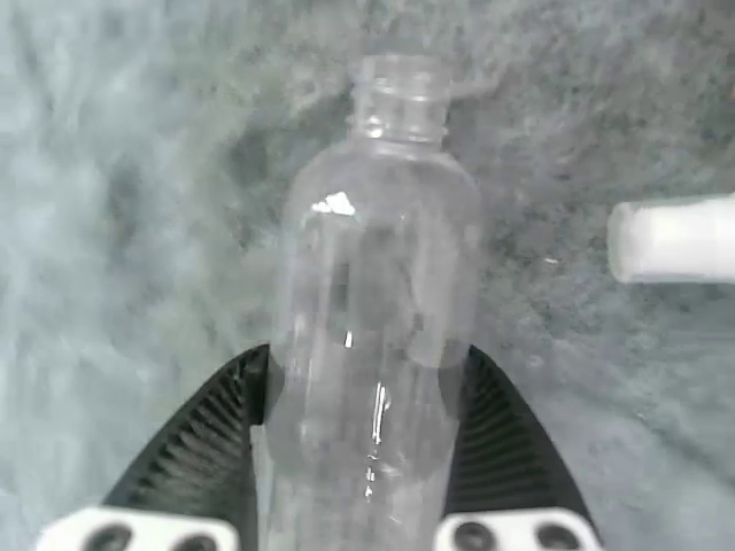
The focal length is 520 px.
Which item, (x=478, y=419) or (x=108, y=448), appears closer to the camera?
(x=478, y=419)

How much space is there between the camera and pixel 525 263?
5.05 inches

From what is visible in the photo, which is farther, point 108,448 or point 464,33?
point 108,448

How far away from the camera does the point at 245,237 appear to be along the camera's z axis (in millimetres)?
143

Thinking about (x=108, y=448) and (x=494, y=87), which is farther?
(x=108, y=448)

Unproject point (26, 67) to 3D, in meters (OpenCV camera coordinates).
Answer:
(-0.101, -0.060, 0.148)

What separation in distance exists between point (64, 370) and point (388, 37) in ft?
0.45

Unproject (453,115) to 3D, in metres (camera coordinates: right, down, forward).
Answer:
(0.018, -0.039, 0.126)

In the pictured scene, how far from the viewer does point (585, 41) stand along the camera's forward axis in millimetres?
120

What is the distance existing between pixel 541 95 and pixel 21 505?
20.6 cm

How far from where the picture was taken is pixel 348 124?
0.13 metres

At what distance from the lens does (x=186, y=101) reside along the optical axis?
5.53 inches

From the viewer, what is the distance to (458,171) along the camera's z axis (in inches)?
4.81

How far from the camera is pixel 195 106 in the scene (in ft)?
0.46

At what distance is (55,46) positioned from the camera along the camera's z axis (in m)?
0.15

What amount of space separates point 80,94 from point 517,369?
142mm
